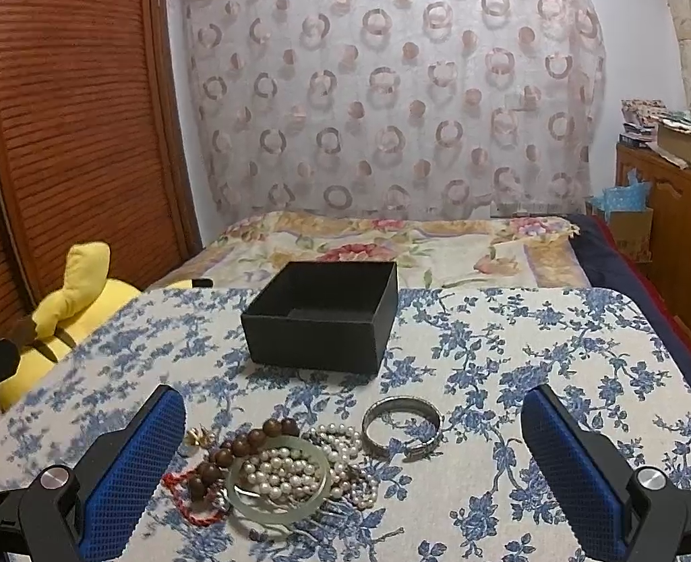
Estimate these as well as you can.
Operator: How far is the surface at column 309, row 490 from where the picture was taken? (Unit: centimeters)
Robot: about 25.1 cm
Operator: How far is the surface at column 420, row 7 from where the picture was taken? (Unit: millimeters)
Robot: about 1783 mm
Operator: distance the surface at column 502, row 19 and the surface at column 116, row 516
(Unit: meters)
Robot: about 2.312 m
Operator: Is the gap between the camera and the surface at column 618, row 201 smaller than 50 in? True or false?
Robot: false
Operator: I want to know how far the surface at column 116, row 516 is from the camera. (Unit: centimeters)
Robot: about 6.9 cm
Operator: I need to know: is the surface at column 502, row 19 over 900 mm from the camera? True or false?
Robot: true
